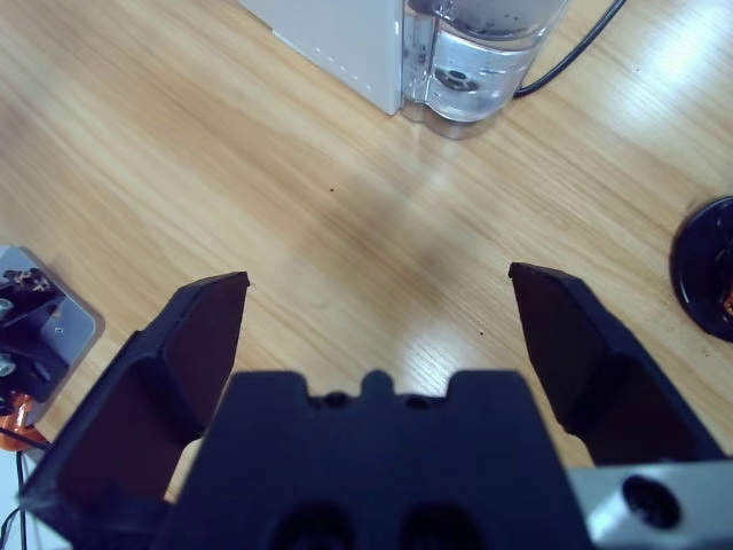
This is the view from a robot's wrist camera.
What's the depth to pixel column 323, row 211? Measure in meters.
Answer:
Pixel column 323, row 211 sits about 0.269 m away.
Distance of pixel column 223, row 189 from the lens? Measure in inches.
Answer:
Approximately 10.8 in.
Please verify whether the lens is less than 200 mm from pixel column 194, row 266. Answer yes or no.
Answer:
no
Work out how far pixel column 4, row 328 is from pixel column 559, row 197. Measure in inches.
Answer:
16.7 in or so.
